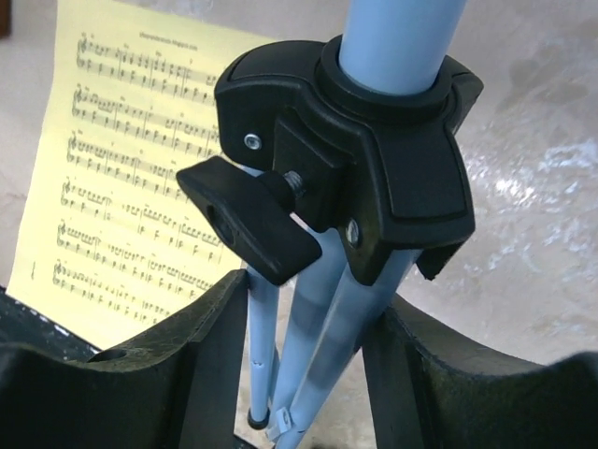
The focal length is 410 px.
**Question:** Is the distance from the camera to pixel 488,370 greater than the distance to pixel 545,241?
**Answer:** Nope.

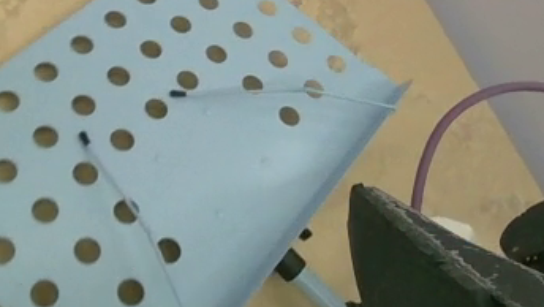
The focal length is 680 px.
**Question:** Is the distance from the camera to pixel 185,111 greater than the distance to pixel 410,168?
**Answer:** Nope.

